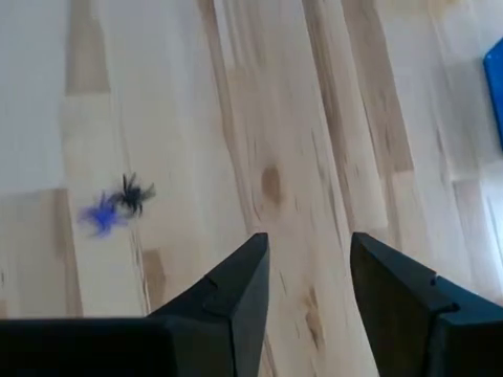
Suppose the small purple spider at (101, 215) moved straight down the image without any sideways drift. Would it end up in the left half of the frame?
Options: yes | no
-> yes
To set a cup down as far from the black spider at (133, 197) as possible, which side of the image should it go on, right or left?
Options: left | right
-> right
